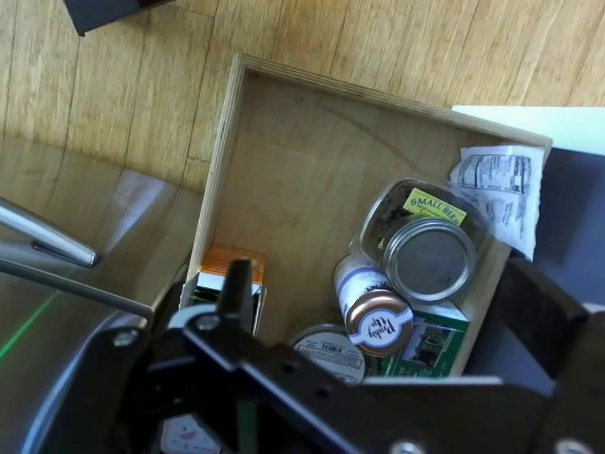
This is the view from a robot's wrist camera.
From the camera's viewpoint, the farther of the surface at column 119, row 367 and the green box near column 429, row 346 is the green box near column 429, row 346.
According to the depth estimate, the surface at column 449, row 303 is 52.6 cm from the camera.
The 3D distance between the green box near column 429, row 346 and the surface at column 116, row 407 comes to 48.4 cm.
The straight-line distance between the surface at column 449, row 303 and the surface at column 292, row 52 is 71.2 cm.
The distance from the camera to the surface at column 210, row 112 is 105.1 cm.
